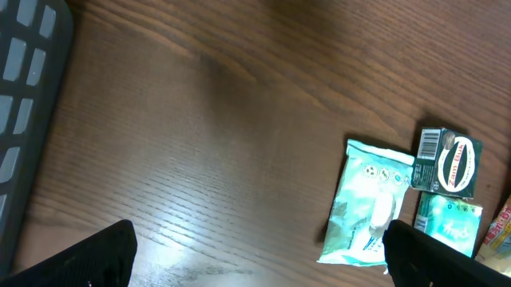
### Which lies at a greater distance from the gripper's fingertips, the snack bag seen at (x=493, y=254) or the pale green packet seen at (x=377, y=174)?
snack bag

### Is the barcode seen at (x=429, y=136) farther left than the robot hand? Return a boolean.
False

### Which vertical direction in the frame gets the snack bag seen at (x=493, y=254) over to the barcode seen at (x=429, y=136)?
up

